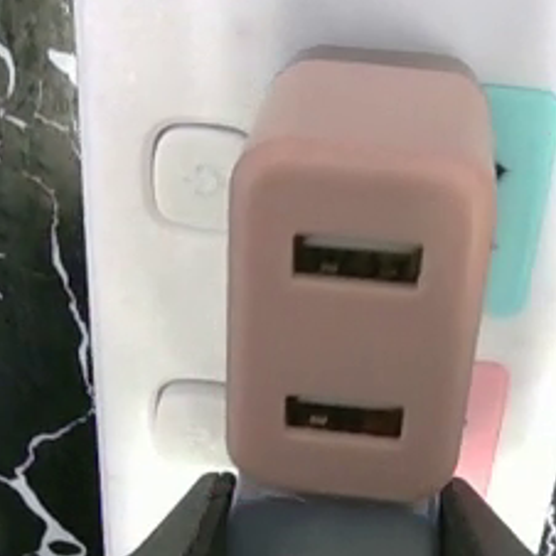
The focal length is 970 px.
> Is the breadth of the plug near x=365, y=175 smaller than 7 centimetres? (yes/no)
Yes.
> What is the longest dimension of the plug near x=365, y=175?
5.5 centimetres.
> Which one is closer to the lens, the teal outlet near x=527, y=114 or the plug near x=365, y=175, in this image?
The plug.
